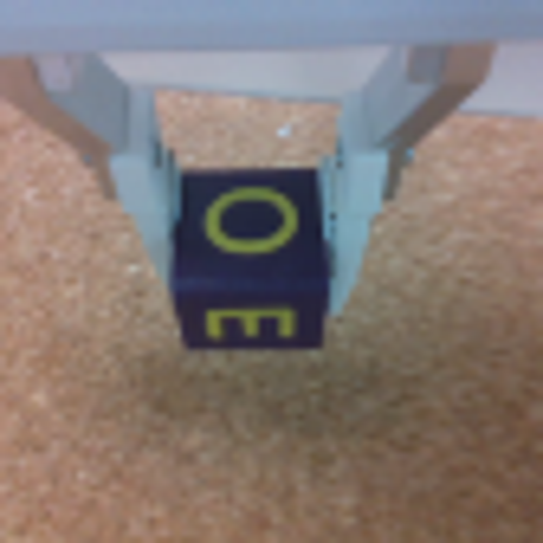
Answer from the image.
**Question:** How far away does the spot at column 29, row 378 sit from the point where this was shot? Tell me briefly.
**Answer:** 0.239 meters.

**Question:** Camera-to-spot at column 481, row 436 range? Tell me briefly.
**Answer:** 0.225 meters, roughly.

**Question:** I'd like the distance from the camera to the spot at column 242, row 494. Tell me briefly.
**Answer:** Roughly 0.215 meters from the viewpoint.

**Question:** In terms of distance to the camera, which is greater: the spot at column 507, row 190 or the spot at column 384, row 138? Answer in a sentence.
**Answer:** The farther one is the spot at column 507, row 190.

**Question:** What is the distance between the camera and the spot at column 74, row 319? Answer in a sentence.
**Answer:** It's 0.252 meters away.

